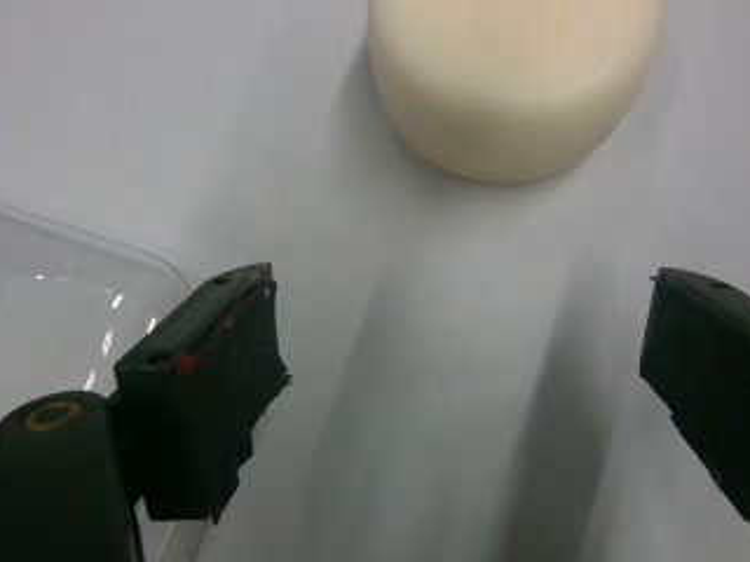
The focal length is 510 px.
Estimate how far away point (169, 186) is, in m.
0.142
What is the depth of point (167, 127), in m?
0.146
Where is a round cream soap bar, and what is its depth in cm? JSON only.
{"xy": [509, 76], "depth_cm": 10.0}
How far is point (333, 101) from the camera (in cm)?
14.4
